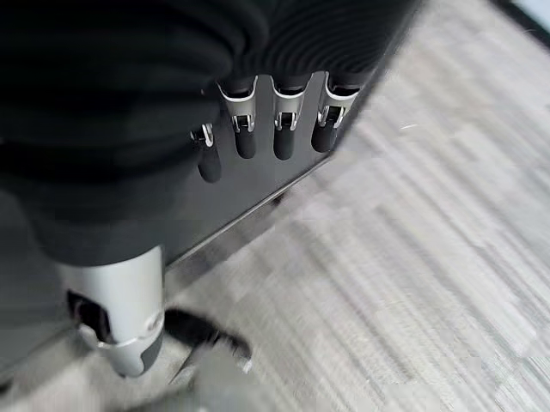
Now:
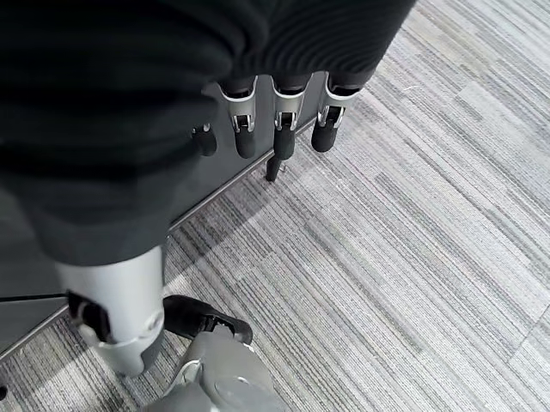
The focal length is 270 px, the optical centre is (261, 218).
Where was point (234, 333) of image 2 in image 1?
[235, 348]
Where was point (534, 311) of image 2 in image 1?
[520, 346]
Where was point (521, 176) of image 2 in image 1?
[511, 217]
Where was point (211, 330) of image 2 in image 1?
[213, 343]
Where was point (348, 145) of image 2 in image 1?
[349, 176]
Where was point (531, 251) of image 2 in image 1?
[519, 289]
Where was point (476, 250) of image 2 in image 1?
[467, 283]
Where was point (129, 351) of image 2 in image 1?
on the gripper
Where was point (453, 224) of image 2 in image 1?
[446, 257]
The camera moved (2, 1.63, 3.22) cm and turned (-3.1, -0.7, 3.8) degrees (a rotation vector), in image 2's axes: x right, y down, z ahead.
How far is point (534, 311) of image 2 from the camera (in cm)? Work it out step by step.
In image 1: (520, 346)
Lens distortion: small
With the camera's turn undone = (520, 346) rotated by (3.1, 0.7, -3.8) degrees = (528, 313)
Parallax in x = 528 - 534 = -6 px, too small to triangulate
Estimated depth: about 55.3 cm
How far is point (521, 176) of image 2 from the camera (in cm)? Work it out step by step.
In image 1: (511, 217)
Lens distortion: small
With the camera's turn undone = (511, 217) rotated by (3.1, 0.7, -3.8) degrees = (517, 185)
Parallax in y = 185 - 176 = 9 px, too small to triangulate
Estimated depth: about 63.4 cm
